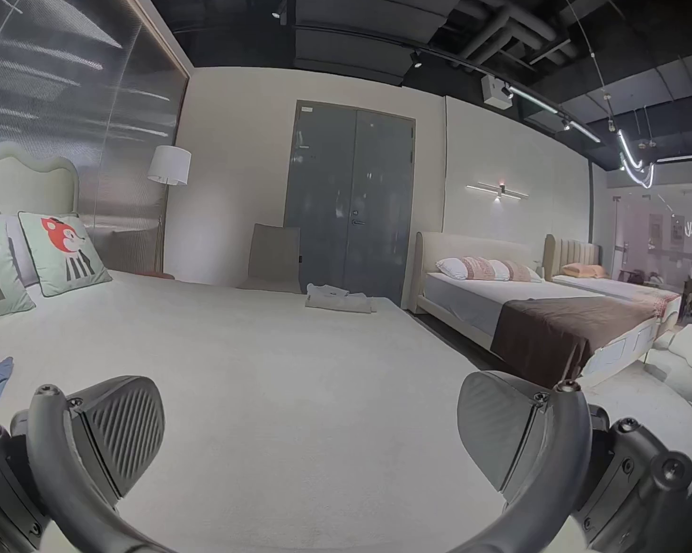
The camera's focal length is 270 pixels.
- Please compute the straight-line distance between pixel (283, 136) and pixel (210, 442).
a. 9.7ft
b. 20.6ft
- a
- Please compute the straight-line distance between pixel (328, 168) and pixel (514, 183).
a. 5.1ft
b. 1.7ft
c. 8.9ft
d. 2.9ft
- c
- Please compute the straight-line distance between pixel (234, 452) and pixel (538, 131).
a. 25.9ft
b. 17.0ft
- b
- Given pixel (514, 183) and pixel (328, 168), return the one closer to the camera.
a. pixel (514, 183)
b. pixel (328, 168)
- b
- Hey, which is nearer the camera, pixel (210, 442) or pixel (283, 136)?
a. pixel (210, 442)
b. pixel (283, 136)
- a
